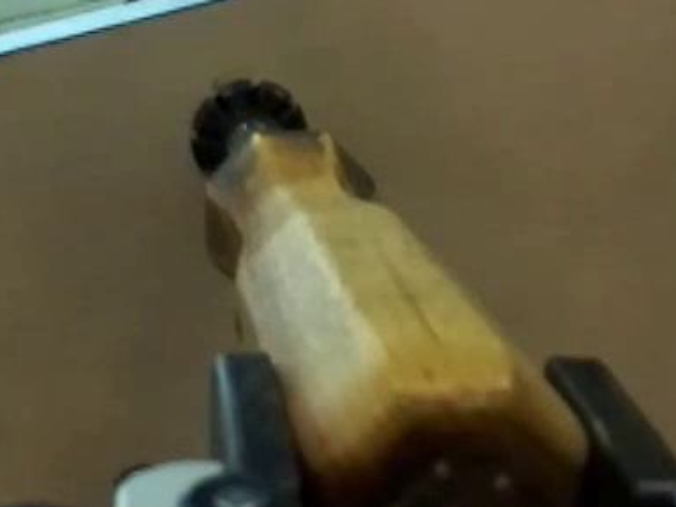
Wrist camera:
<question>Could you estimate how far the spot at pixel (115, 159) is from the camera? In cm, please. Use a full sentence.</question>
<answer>Along the camera's viewing axis, the spot at pixel (115, 159) is 30.6 cm out.</answer>
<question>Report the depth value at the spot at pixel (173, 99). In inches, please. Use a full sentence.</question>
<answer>The range from the camera to the spot at pixel (173, 99) is 12.0 in.</answer>
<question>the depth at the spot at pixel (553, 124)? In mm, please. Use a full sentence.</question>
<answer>The camera is separated from the spot at pixel (553, 124) by 325 mm.</answer>
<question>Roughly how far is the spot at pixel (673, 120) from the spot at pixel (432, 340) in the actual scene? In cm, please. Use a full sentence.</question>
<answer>The spot at pixel (432, 340) lies at a distance from the spot at pixel (673, 120) of about 19.9 cm.</answer>
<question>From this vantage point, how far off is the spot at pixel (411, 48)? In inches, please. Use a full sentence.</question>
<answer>The camera is separated from the spot at pixel (411, 48) by 12.3 in.</answer>
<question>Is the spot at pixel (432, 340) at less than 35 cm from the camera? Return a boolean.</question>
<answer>true</answer>
